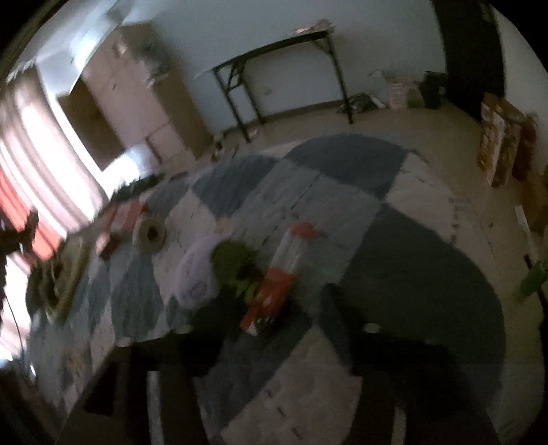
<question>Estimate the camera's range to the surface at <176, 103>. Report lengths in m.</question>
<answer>1.664 metres</answer>
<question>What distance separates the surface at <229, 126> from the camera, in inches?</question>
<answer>80.6 inches</answer>
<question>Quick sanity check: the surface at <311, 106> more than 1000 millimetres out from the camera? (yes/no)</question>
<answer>Yes</answer>
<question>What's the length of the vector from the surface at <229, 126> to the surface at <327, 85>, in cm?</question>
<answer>110.1 centimetres</answer>
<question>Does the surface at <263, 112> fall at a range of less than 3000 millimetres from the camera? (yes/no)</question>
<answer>Yes</answer>
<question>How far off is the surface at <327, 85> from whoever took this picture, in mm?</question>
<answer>1544 millimetres</answer>
